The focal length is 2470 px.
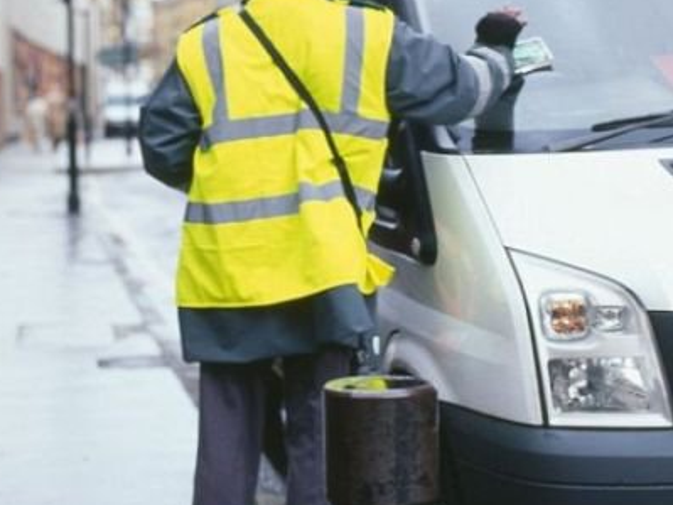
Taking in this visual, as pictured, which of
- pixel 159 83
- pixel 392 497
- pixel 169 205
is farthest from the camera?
pixel 169 205

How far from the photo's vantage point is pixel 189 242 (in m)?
6.93

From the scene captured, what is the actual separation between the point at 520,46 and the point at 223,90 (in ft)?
3.78

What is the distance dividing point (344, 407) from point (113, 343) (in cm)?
1033

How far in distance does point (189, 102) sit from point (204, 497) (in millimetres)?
1155

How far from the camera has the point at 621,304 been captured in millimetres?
6436

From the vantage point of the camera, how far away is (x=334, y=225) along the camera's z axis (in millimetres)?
6644

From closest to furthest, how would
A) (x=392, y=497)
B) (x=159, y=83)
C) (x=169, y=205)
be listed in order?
(x=392, y=497) → (x=159, y=83) → (x=169, y=205)

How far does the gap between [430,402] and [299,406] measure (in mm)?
1265

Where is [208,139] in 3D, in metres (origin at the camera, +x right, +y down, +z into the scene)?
(-0.35, -0.31, 6.80)

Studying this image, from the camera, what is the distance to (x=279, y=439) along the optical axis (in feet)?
37.6

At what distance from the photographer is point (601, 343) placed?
6.41 m

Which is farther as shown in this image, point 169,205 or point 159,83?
point 169,205

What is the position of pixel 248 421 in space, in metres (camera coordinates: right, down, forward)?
(-0.25, 0.49, 7.16)

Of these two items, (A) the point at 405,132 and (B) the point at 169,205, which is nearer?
(A) the point at 405,132

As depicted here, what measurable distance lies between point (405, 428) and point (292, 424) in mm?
1340

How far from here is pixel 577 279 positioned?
6.51 meters

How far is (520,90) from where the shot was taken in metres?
7.58

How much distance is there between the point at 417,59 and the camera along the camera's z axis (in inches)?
266

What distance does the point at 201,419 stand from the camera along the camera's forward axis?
23.5ft

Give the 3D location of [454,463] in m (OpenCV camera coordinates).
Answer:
(0.34, 0.60, 7.01)

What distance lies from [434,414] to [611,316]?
2.23 feet
